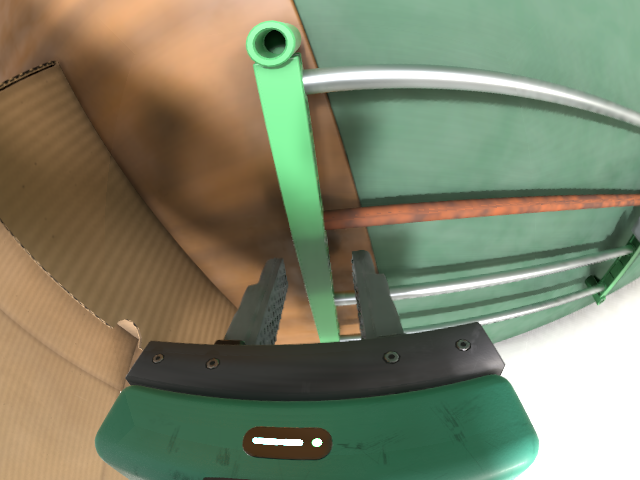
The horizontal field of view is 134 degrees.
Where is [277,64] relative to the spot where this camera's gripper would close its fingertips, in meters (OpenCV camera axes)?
(-0.013, -0.074, -0.088)

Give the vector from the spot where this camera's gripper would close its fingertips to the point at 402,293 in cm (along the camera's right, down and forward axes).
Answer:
(5.7, 1.9, 1.6)

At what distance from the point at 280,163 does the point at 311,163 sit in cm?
1.2

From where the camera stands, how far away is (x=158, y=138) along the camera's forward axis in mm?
129

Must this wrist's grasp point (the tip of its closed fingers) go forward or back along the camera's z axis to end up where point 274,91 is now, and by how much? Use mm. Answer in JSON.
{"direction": "back", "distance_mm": 78}

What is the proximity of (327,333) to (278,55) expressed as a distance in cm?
18.8

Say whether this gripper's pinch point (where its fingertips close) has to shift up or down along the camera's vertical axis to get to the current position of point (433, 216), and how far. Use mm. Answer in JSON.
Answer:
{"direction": "up", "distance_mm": 29}

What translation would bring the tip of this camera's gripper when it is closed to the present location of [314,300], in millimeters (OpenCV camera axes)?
(-3, 22, 9)

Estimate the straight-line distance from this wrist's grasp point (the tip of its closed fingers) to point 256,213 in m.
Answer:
0.052

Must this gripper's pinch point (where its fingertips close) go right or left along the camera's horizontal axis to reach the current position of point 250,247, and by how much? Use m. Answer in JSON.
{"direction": "left", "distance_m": 0.049}

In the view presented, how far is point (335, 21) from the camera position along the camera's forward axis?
9.4 centimetres

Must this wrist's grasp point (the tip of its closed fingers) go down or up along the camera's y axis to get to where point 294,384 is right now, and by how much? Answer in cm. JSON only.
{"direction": "down", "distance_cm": 1.9}

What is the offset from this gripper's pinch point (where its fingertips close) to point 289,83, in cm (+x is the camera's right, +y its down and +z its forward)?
(-1.0, -7.1, -8.0)

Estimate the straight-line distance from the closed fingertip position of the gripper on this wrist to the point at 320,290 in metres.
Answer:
0.014

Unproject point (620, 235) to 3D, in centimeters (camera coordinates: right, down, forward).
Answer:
(36.3, -0.5, 18.7)

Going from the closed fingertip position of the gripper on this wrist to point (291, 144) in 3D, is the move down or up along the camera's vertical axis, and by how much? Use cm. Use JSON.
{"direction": "up", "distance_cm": 5.4}

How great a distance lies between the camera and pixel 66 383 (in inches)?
7.11

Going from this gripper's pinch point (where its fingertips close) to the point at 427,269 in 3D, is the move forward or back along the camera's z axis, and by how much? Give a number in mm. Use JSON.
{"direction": "forward", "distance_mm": 46}

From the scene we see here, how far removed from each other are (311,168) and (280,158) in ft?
0.043

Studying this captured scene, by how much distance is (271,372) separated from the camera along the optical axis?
0.217 ft
